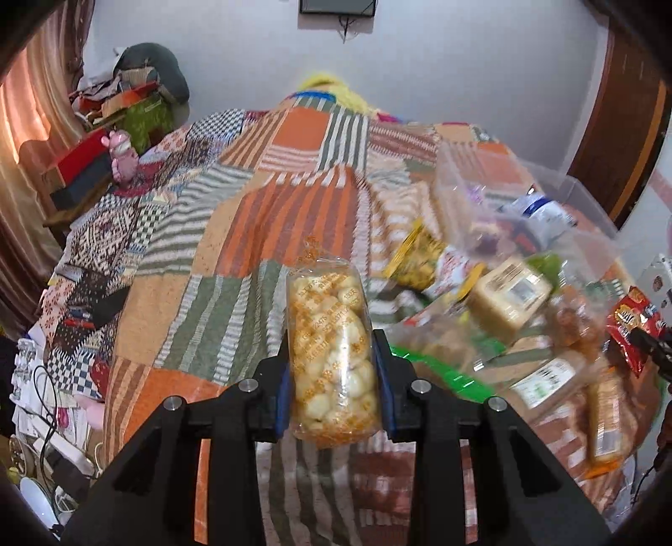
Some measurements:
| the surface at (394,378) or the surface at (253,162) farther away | the surface at (253,162) |
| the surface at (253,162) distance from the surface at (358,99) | 19.0 inches |
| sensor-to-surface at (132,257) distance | 16.8 inches |
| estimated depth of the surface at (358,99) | 28.3 inches |
